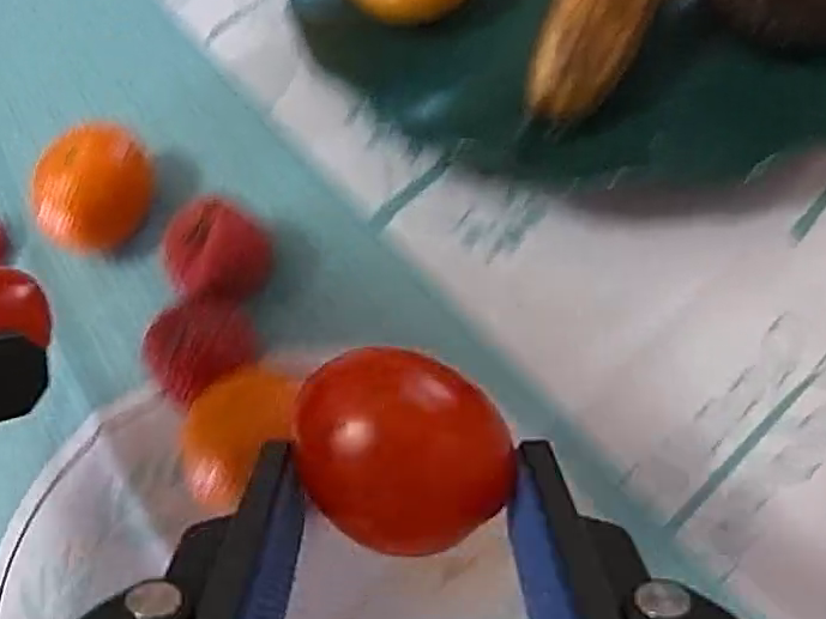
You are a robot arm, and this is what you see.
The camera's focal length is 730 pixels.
Comparing how far the bigger tomato @ (404,453) and the orange @ (91,188) are from the camera, the nearer is the bigger tomato.
For the bigger tomato @ (404,453), the width is 3.1 centimetres.
The direct distance between the bigger tomato @ (404,453) and the orange @ (91,188) works out to 16.9 centimetres.
